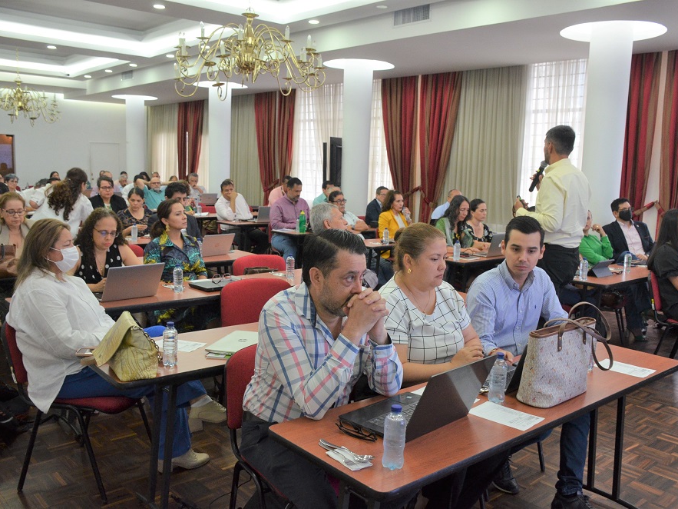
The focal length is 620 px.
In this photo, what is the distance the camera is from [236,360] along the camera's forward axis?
244cm

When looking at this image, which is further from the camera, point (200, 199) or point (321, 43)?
point (200, 199)

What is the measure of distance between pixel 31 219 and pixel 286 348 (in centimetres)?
503

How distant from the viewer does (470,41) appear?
26.2 ft

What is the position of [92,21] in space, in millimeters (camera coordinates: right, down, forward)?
(-4211, -3972, 10693)

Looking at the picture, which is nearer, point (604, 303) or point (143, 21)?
point (604, 303)

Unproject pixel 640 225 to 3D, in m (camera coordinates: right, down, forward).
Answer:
(3.60, -0.34, 7.28)

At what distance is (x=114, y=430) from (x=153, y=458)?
118cm

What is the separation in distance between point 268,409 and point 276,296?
15.5 inches

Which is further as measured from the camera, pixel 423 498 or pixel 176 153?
pixel 176 153

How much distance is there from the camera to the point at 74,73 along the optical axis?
14435 mm

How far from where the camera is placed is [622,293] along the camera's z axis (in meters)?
5.77

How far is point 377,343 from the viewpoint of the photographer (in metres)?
2.21

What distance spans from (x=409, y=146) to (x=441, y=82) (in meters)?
1.32

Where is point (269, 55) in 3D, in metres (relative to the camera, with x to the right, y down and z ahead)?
(-0.66, -1.91, 5.98)

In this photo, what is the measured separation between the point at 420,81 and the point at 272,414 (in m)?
9.94

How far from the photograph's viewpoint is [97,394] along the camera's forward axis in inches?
117

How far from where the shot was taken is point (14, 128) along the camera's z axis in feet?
57.0

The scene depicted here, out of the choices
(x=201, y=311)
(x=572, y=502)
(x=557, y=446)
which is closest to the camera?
(x=572, y=502)

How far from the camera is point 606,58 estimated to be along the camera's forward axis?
22.6ft

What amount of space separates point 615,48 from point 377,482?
663cm

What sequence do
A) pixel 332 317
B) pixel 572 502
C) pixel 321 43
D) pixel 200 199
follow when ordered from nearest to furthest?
pixel 332 317, pixel 572 502, pixel 321 43, pixel 200 199

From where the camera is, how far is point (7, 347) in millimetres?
3015
